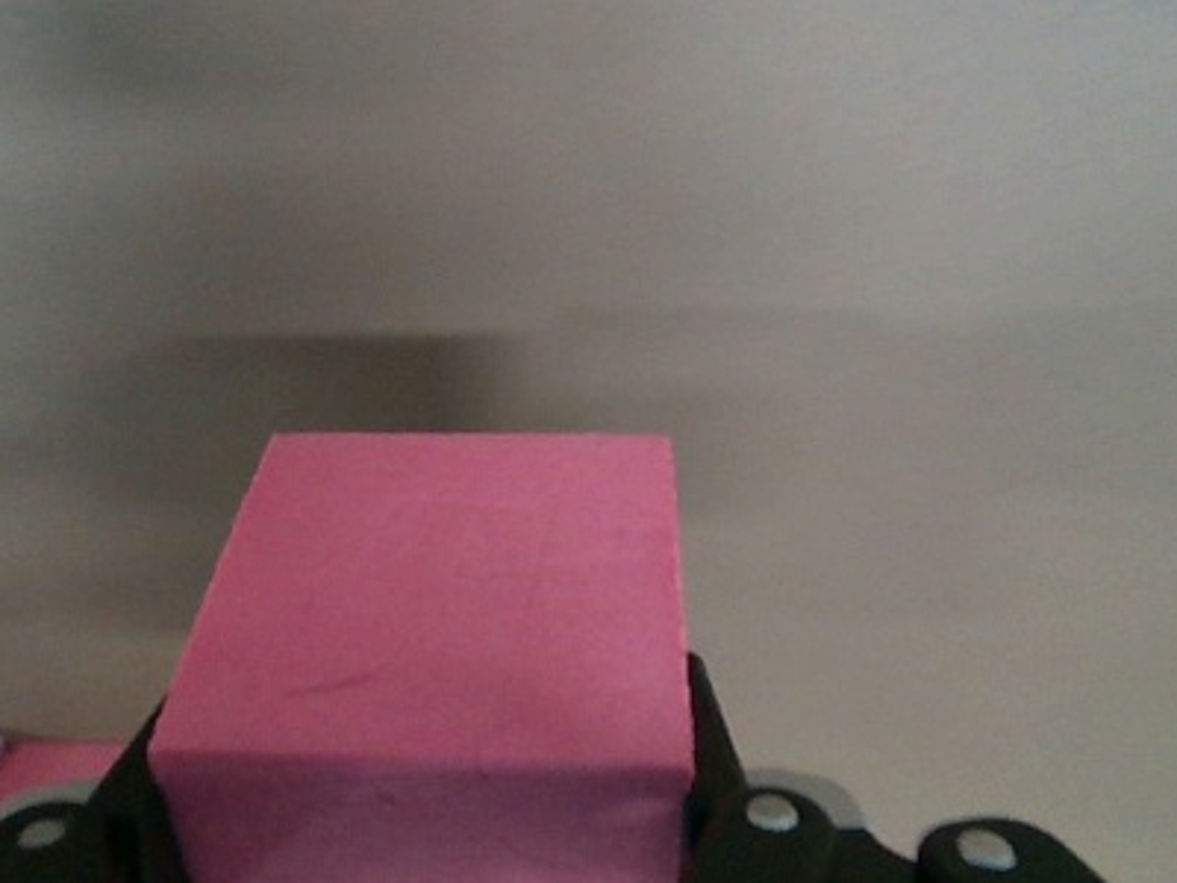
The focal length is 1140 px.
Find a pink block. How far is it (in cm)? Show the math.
Location: (425, 752)
Endpoints: (166, 710), (687, 710)
Apparent span = 687 − 166 = 521 px
Real span ≈ 5.5 cm
Distance = focal length × real span / apparent span = 1140 × 5.5 / 521 = 12.0 cm
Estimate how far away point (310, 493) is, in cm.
15.3
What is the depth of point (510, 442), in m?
0.162
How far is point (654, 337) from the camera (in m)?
0.234
